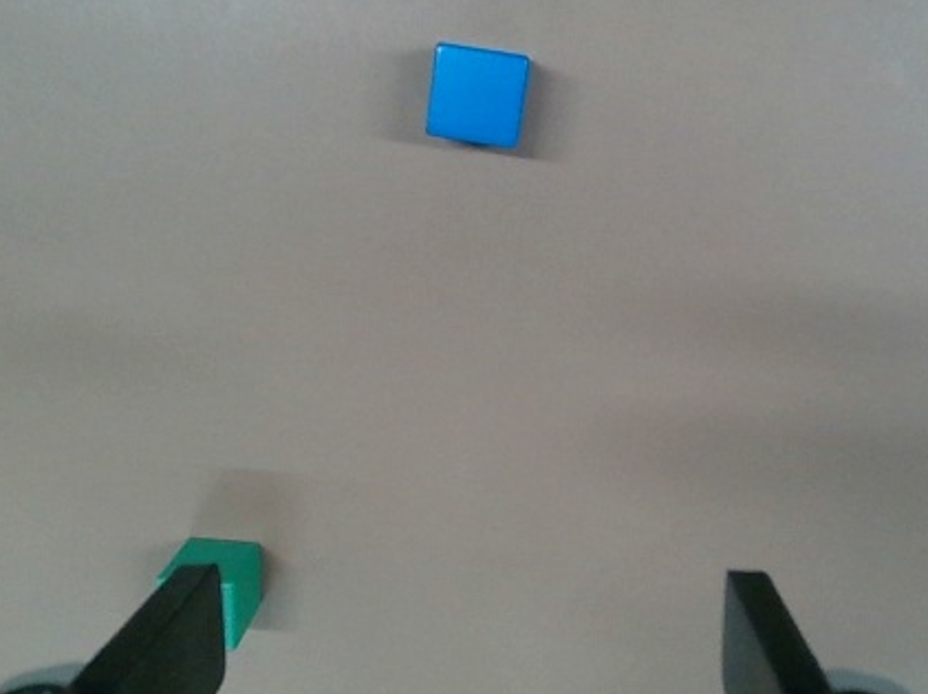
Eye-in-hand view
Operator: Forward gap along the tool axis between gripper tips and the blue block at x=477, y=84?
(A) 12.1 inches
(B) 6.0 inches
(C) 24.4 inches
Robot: A
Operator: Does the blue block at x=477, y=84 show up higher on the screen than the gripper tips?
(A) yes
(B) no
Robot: A
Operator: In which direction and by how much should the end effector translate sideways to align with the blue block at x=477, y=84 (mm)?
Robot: left 19 millimetres
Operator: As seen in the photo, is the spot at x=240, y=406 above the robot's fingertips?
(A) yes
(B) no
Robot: A
